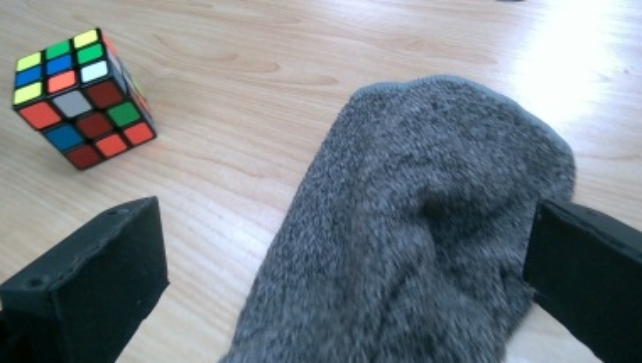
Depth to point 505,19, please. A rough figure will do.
29 centimeters

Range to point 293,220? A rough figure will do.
18 centimeters

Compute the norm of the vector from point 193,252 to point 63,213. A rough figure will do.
10 centimeters

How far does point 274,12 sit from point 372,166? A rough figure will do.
23 centimeters

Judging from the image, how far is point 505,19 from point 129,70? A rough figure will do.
31 centimeters

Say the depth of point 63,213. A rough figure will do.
22 centimeters

